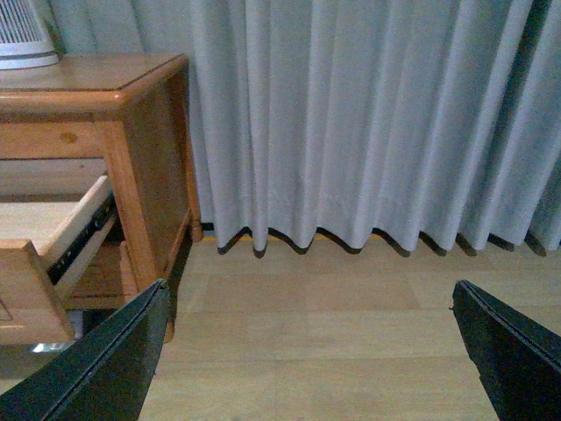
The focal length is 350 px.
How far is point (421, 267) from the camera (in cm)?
93.2
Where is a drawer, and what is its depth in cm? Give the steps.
Pixel: (61, 136)
Endpoints: (51, 117), (51, 157)
Apparent span = 157 - 117 = 40 px
True span ≈ 5.5 cm
Depth = focal length × true span / apparent span = 350 × 5.5 / 40 = 48.1 cm
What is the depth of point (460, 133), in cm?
82.5
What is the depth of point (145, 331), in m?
0.086
